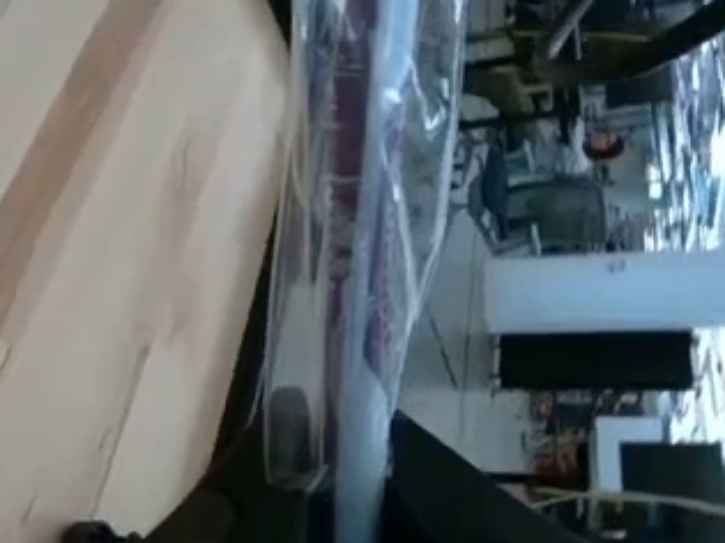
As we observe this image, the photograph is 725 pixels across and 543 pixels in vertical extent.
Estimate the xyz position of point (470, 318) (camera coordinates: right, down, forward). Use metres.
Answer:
(0.784, 0.358, 5.762)

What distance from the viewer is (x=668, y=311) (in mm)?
5260

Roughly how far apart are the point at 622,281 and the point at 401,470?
221.98 inches

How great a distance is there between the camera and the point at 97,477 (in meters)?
0.352

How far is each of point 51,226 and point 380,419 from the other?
0.968ft

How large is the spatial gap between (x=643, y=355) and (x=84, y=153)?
5995mm

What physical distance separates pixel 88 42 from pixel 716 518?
3.483 meters

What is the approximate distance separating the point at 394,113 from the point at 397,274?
1.6 centimetres

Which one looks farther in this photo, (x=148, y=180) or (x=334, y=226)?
(x=148, y=180)

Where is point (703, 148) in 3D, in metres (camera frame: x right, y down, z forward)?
(2.084, -0.760, 4.989)

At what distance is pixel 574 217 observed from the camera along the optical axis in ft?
16.120

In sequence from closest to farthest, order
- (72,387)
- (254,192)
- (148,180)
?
(72,387) < (148,180) < (254,192)

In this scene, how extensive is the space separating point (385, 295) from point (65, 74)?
32.1 cm

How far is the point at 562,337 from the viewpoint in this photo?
6248mm

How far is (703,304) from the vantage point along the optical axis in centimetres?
507.7

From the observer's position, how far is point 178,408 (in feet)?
1.403

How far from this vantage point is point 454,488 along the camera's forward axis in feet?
0.245

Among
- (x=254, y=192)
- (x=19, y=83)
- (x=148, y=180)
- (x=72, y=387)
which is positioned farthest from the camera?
(x=254, y=192)

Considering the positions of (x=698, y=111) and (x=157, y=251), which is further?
(x=698, y=111)

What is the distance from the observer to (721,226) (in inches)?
194.15

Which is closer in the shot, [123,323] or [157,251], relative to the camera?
[123,323]

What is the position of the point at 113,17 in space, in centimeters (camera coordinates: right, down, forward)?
(-13.2, -13.5, 38.6)

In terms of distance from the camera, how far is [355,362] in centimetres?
7.4
